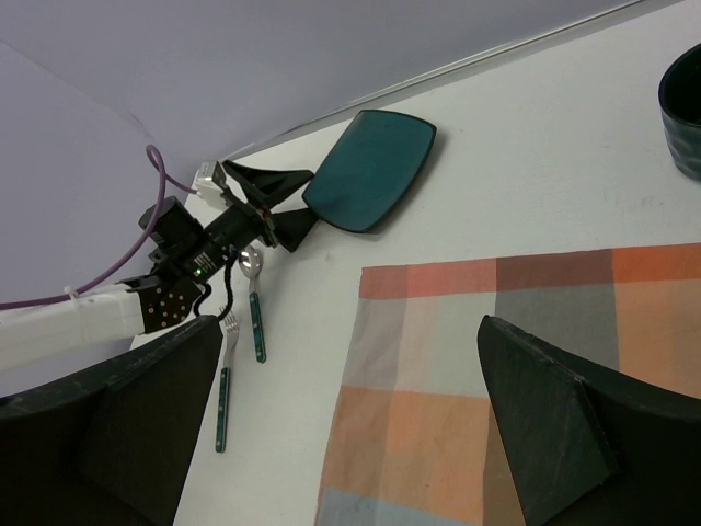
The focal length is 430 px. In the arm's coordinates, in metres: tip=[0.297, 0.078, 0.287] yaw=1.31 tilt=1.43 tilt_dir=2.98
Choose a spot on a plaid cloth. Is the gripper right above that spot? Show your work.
Plaid cloth: at (414, 454)
Spot straight below the gripper: (556, 436)
Offset right in the image ≈ -0.129 m
Offset up in the image ≈ -0.003 m
Image right, in the arm's axes = (cos(yaw), sin(yaw)) = (cos(1.31), sin(1.31)) = (0.258, 0.966)
Image up, in the arm's axes = (-sin(yaw), cos(yaw)) = (-0.966, 0.258)
Move = offset right × image right + offset up × image up = -0.129 × (0.258, 0.966) + (-0.003) × (-0.966, 0.258) = (-0.030, -0.125) m
Target = tip + move = (0.297, 0.078) + (-0.030, -0.125) = (0.267, -0.047) m
Length of the move = √((-0.030)² + (-0.125)²) = 0.129 m
Lined up (within 0.02 m)? 0.129 ≥ 0.02, so no
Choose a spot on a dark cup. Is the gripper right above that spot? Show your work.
Dark cup: at (680, 87)
Spot straight below the gripper: (556, 436)
Offset right in the image ≈ 0.166 m
Offset up in the image ≈ 0.239 m
Image right, in the arm's axes = (cos(yaw), sin(yaw)) = (cos(1.31), sin(1.31)) = (0.258, 0.966)
Image up, in the arm's axes = (-sin(yaw), cos(yaw)) = (-0.966, 0.258)
Move = offset right × image right + offset up × image up = 0.166 × (0.258, 0.966) + 0.239 × (-0.966, 0.258) = (-0.188, 0.222) m
Target = tip + move = (0.297, 0.078) + (-0.188, 0.222) = (0.109, 0.300) m
Length of the move = √((-0.188)² + 0.222²) = 0.291 m
Lined up (within 0.02 m)? 0.291 ≥ 0.02, so no
